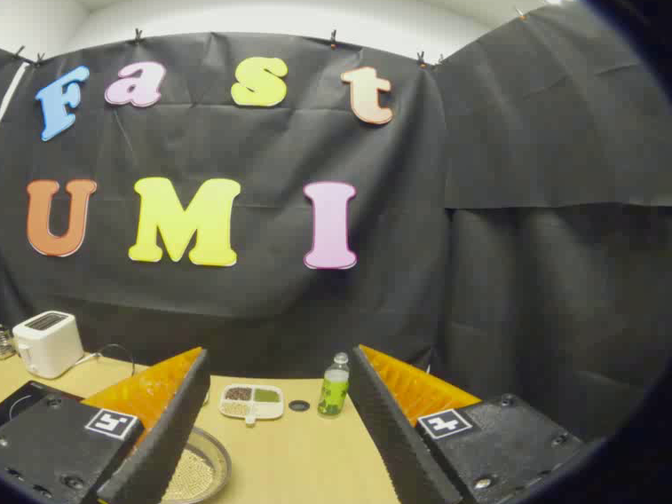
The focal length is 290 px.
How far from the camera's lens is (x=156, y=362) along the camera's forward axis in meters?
0.734

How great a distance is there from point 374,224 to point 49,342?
1.047m

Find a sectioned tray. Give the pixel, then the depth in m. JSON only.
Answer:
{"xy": [251, 401], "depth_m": 0.601}

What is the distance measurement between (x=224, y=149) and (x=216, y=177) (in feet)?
0.339

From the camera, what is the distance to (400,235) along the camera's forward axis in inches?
36.96

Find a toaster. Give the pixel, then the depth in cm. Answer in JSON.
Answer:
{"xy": [47, 342], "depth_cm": 40.4}

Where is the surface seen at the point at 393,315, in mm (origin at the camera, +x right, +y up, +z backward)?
(206, -247, -961)

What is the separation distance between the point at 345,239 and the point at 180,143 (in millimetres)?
623

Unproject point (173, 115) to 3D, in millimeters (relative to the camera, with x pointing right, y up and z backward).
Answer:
(-499, 504, -712)

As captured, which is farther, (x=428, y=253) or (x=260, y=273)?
(x=428, y=253)

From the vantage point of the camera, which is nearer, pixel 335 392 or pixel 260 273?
pixel 335 392

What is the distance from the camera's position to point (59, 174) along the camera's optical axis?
54.2 centimetres

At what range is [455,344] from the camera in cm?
90.1

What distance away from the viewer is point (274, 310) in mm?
849

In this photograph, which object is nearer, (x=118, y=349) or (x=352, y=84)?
(x=118, y=349)

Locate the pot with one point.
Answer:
[199, 471]

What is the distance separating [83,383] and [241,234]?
2.267ft

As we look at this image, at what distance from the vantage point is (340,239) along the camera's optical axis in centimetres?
88.2

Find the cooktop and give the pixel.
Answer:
(13,409)

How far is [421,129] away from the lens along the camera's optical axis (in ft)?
3.064

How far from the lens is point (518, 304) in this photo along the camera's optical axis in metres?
0.714

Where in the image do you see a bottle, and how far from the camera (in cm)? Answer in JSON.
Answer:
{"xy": [334, 384], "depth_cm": 56.8}
